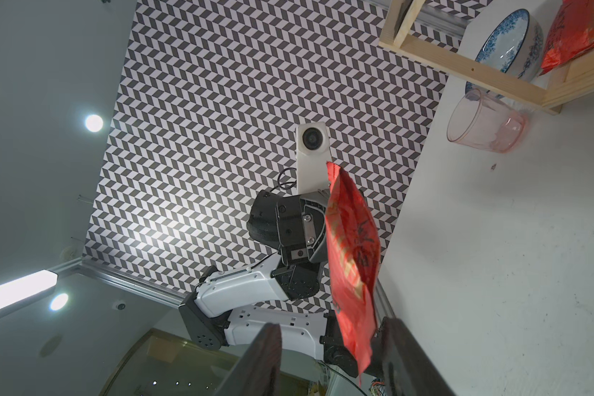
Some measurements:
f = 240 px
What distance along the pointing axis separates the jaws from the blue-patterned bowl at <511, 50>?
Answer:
31 cm
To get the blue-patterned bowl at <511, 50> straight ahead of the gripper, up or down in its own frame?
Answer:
Up
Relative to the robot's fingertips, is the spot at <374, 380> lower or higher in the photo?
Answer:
Lower
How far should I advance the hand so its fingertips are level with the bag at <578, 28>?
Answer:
22 cm
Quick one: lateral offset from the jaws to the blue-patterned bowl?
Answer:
Right by 27 cm
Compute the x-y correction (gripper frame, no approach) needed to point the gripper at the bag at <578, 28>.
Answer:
Right by 26 cm, then up by 12 cm
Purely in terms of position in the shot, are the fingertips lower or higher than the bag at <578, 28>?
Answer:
Lower
